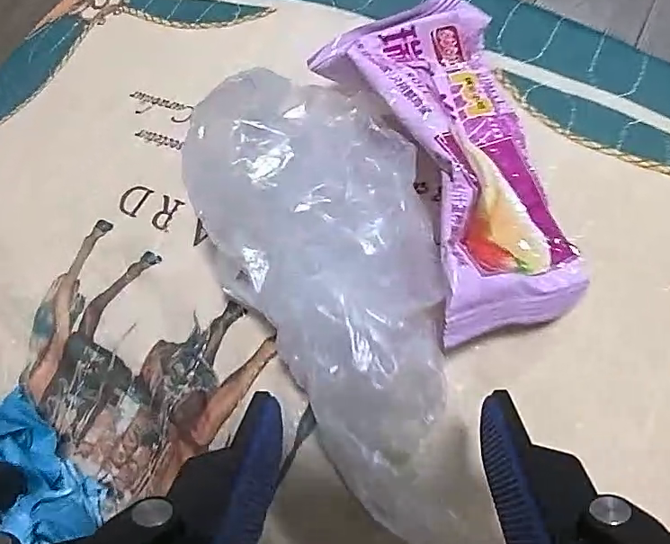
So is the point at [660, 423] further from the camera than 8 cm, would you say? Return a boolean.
true

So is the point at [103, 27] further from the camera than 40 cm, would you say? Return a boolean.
false

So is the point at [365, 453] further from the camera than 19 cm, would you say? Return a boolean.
false

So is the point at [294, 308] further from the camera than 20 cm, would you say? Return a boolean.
false

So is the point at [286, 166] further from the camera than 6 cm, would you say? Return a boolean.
true

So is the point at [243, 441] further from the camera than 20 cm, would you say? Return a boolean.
false

